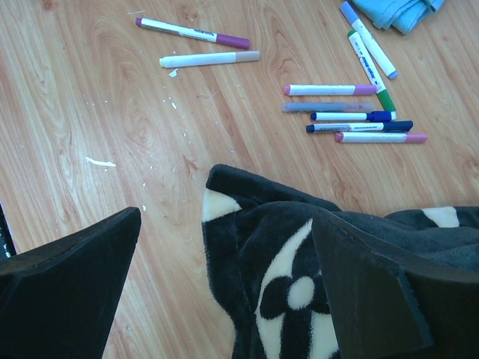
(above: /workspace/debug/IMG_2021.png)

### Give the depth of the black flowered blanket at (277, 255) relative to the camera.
9 inches

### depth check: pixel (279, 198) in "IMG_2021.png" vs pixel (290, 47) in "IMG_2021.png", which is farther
Pixel (290, 47) in "IMG_2021.png"

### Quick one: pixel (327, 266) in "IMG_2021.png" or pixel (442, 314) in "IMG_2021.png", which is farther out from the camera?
Pixel (327, 266) in "IMG_2021.png"

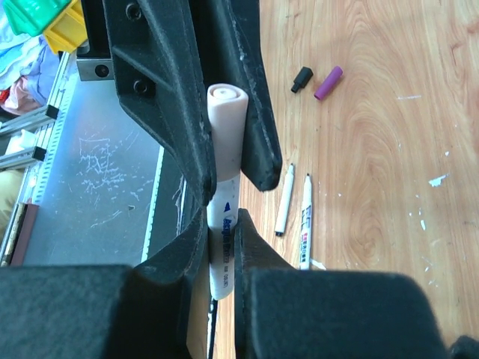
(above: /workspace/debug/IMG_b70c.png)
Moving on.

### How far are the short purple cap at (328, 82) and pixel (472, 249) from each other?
9 inches

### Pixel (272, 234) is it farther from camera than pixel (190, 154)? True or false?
True

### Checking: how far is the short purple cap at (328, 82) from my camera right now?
13 inches

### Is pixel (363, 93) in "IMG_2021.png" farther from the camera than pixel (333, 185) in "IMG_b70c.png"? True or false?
True

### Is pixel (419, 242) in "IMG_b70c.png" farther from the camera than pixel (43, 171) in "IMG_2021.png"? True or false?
False

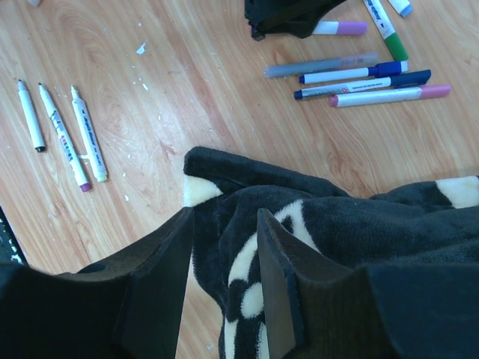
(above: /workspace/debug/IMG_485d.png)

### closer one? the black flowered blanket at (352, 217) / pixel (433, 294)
Pixel (433, 294)

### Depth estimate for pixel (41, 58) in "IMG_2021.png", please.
13 inches

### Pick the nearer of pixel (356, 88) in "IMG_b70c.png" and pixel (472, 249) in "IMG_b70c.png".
Pixel (472, 249) in "IMG_b70c.png"

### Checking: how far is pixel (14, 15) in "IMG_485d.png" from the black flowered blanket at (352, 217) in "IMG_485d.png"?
16 inches

